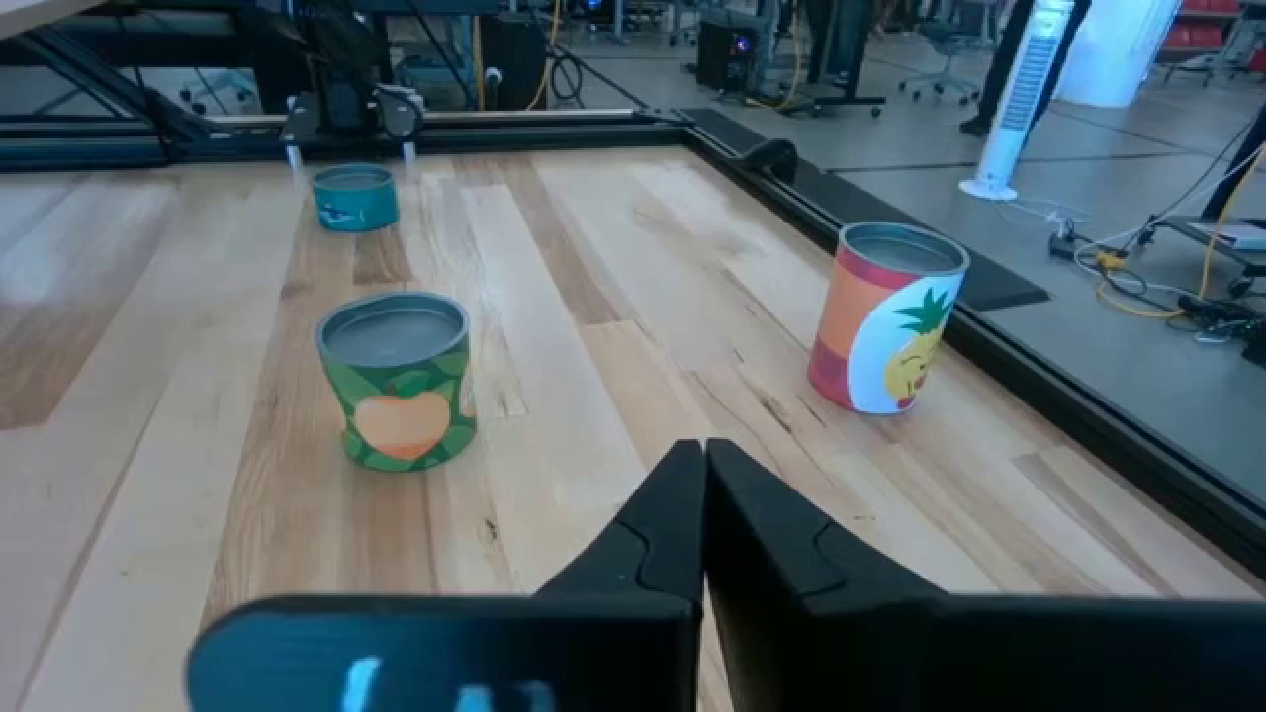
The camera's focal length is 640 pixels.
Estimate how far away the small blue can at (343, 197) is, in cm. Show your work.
Physical span ~ 6.0 cm
Edges: (315, 197), (396, 197)
Span in the image = 396 - 315 = 81 px
Distance from the camera = focal length * physical span / span in the image = 640 * 6.0 / 81 = 47.4 cm
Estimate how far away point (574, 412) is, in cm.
33.4
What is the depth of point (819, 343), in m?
0.362
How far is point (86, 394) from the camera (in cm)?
32.1
